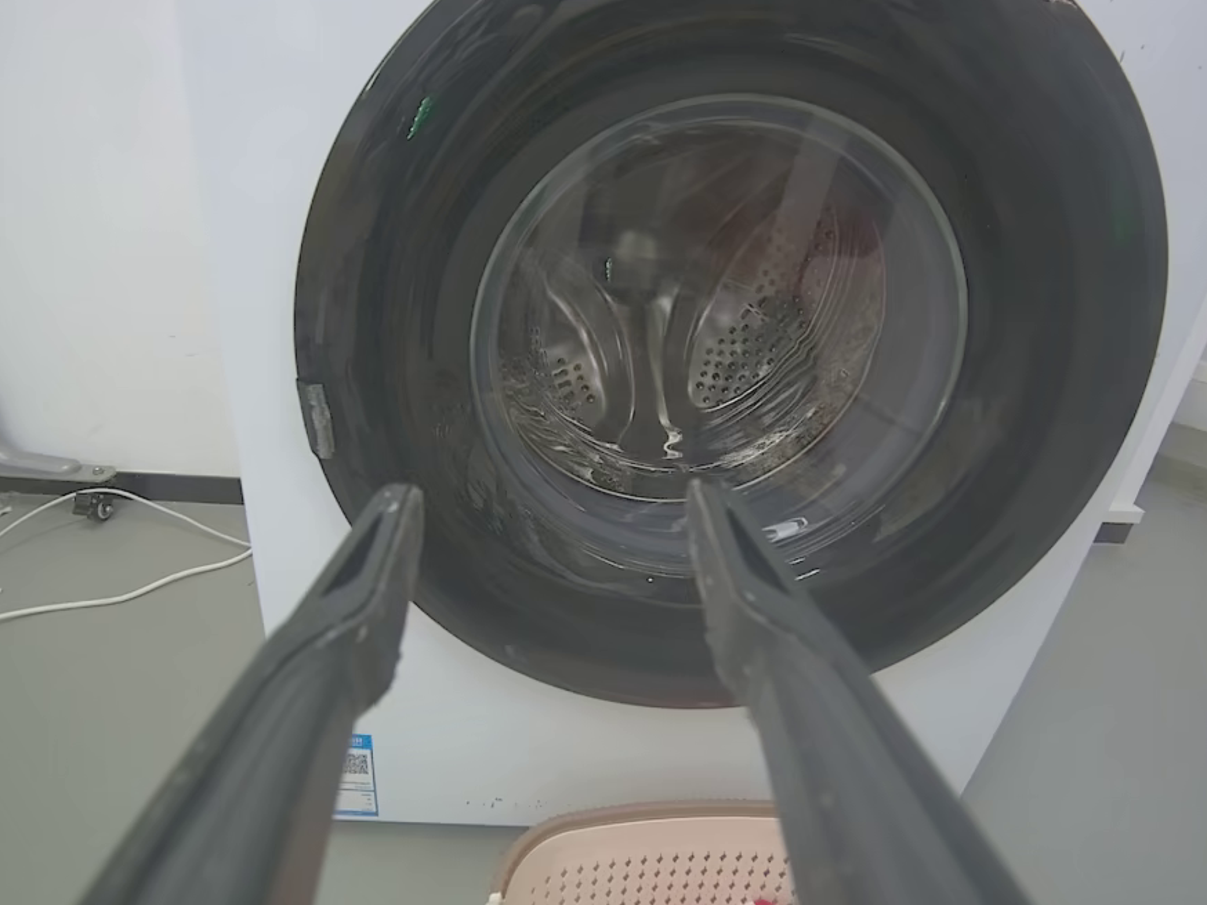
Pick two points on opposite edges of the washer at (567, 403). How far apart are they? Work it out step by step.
True size ≈ 54.5 cm
Opposite edges: (235, 403), (1140, 403)
Apparent size = 1140 - 235 = 905 px
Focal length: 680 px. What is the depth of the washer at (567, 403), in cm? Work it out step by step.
Distance from the camera = focal length × true size / apparent size = 680 × 54.5 / 905 = 41.0 cm
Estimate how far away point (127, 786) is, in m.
0.673
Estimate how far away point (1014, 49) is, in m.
0.311
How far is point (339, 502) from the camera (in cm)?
43.3
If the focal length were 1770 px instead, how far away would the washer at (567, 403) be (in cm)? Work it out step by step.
Distance from the camera = focal length × true size / apparent size = 1770 × 54.5 / 905 = 106.6 cm
